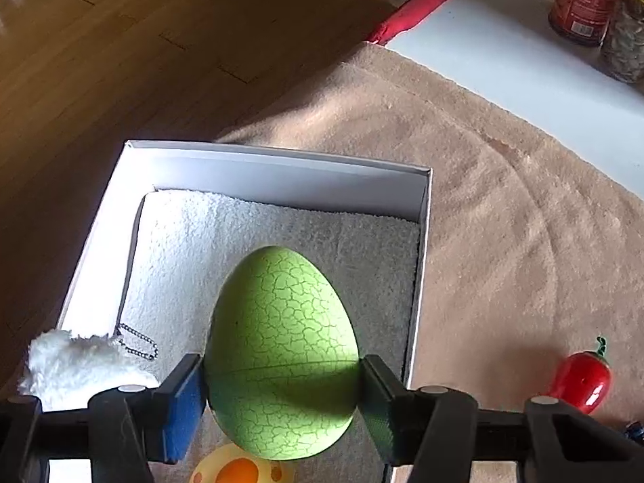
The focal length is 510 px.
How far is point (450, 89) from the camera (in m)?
0.467
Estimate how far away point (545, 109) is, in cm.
44.8
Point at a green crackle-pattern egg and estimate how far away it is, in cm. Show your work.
Pixel: (282, 349)
Opposite edges: (204, 347), (360, 360)
Size in pixels = sqrt((360 - 204)**2 + (360 - 347)**2) = 157 px
True size ~ 4.2 cm
Distance from the camera = focal length * true size / size in pixels = 510 * 4.2 / 157 = 13.6 cm
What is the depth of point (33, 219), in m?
0.838
